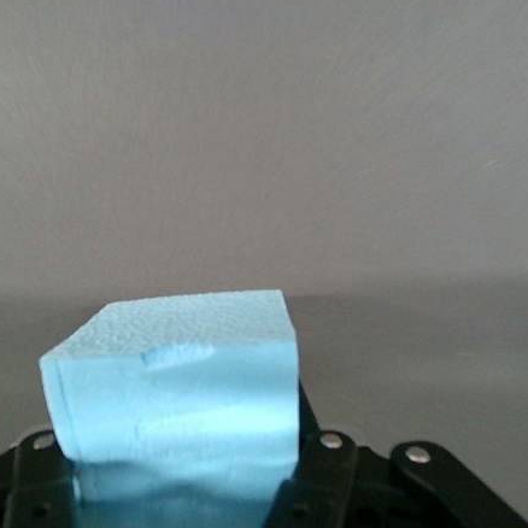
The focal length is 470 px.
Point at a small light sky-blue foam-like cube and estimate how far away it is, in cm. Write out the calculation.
Location: (172, 389)
Edge pixels: (47, 399), (296, 393)
Size in the image = √((296 - 47)² + (399 - 393)²) = 249 px
True size ≈ 5.9 cm
Distance = focal length × true size / size in the image = 470 × 5.9 / 249 = 11.1 cm
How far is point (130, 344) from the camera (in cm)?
12.1
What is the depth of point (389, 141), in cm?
19.1
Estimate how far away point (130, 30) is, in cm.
19.0
